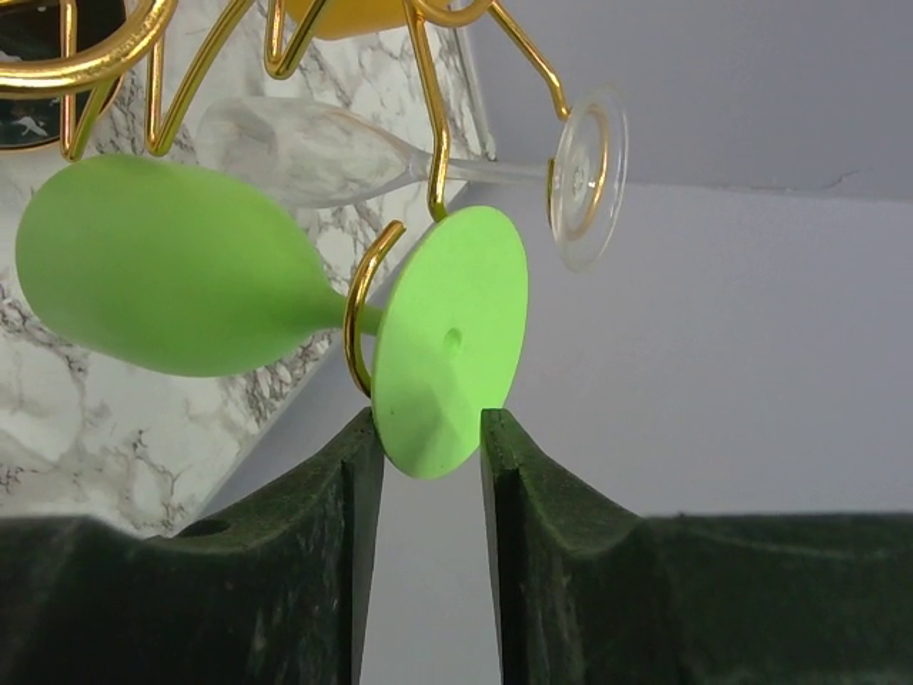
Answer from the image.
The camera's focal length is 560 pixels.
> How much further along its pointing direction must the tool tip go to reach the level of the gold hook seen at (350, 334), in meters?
0.008
